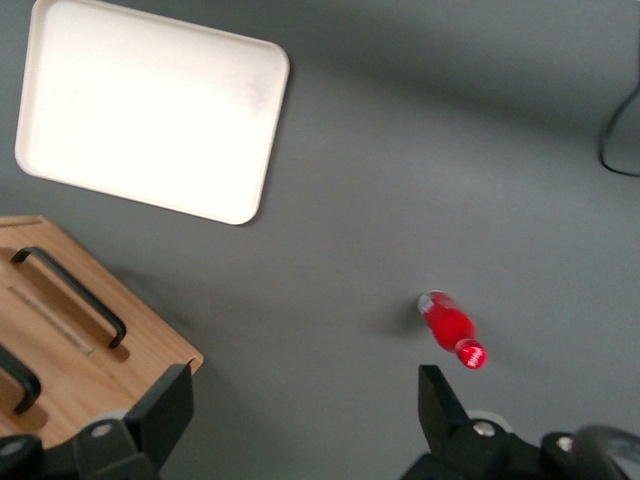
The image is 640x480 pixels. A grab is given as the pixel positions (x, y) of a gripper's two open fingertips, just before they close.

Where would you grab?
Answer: [[446, 368], [479, 320]]

